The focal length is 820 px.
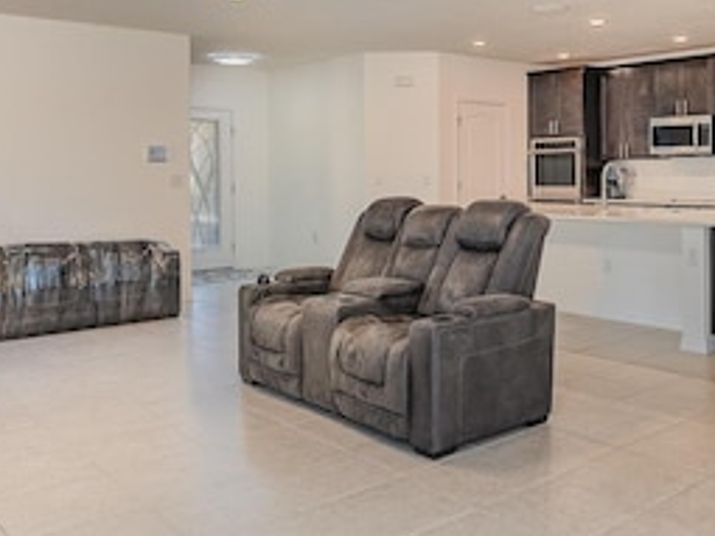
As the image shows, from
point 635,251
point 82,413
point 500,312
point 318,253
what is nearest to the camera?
point 500,312

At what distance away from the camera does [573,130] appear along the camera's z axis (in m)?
9.20

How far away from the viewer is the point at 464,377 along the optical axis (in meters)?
3.71

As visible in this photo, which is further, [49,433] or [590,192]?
[590,192]

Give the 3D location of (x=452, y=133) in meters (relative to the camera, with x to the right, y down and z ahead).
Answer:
(1.08, -1.50, 8.90)

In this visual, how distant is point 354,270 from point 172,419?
1335 mm

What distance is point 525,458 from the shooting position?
3684 millimetres

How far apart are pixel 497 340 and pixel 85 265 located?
13.4 ft

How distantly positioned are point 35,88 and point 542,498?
18.5ft

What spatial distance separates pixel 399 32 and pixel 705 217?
333 cm

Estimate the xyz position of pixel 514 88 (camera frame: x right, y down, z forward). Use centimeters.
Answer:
(190, -216, 954)

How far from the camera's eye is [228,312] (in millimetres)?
7537

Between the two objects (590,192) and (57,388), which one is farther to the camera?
(590,192)

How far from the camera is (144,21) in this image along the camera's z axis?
7.00 m

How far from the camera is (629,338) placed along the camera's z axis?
5874 mm

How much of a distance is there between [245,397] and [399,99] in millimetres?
4805

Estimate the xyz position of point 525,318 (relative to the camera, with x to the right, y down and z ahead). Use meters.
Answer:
(0.82, 0.23, 3.94)

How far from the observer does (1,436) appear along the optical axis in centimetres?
430

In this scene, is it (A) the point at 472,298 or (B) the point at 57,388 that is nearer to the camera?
(A) the point at 472,298

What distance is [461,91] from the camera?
8.93 m

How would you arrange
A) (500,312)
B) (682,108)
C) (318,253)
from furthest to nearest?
(318,253)
(682,108)
(500,312)

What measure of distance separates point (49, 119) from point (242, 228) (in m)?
3.56

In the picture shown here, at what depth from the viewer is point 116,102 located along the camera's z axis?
7.50m
